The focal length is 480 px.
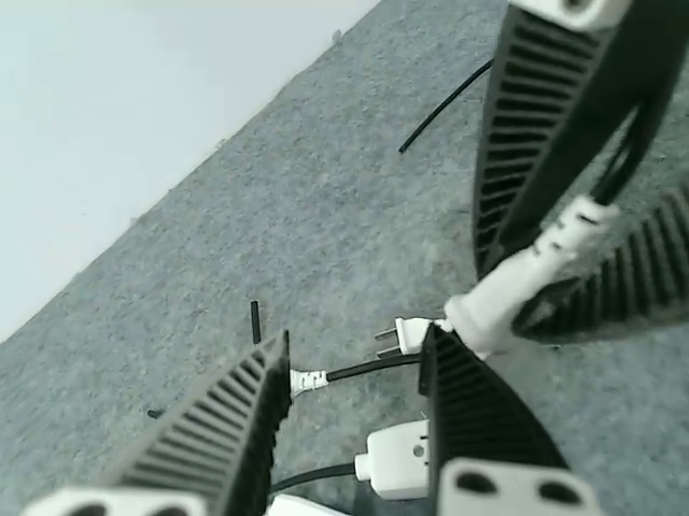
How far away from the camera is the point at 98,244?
47.6cm

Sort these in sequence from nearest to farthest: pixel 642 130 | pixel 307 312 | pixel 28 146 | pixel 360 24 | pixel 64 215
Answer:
pixel 642 130
pixel 307 312
pixel 28 146
pixel 64 215
pixel 360 24

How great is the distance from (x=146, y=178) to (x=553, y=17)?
0.47 m

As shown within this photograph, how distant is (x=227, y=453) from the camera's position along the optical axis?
83mm

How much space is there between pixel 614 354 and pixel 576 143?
0.19 meters

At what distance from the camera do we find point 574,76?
76 millimetres

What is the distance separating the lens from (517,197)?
0.09 metres

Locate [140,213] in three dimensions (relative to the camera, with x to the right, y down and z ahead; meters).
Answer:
(-0.203, -0.046, 0.491)

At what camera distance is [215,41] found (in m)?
0.48

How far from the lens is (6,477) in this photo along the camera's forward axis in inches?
13.46

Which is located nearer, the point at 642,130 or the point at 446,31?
the point at 642,130

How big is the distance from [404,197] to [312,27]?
0.30 metres

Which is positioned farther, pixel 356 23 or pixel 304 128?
pixel 356 23

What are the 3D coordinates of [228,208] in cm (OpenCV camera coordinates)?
(-10.0, -4.5, 43.0)

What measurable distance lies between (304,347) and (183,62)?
320mm

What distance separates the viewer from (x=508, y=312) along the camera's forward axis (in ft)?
0.32

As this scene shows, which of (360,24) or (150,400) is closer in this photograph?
(150,400)

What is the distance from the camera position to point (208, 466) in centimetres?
8.0

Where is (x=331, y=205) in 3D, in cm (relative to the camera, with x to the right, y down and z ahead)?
(-0.8, -4.2, 37.8)

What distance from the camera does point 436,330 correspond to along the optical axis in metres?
0.11

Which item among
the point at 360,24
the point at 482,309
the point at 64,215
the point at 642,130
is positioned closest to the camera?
the point at 642,130

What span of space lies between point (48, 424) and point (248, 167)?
264 millimetres

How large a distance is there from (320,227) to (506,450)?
300 mm
